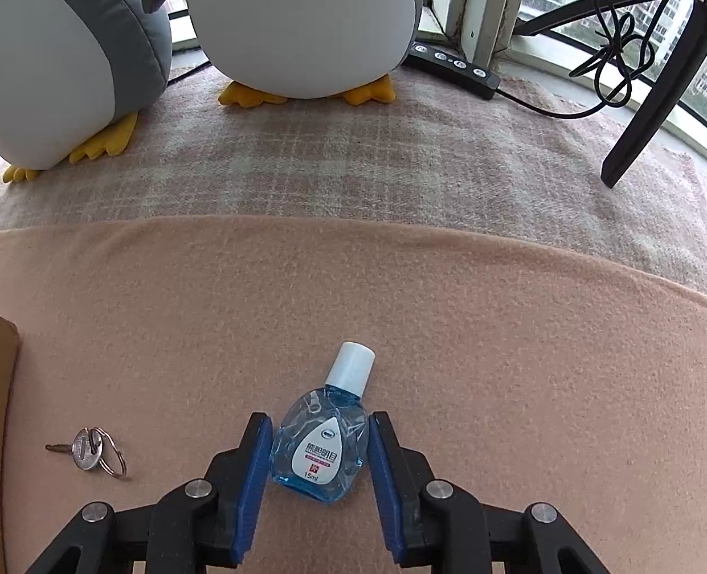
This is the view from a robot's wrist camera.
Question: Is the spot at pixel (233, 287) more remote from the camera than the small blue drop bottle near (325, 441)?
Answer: Yes

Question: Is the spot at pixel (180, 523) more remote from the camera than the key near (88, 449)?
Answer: No

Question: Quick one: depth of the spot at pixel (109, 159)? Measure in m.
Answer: 0.170 m

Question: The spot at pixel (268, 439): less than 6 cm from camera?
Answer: No

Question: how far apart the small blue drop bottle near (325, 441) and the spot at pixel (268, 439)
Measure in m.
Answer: 0.018 m

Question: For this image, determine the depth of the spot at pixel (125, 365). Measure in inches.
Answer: 4.8 in

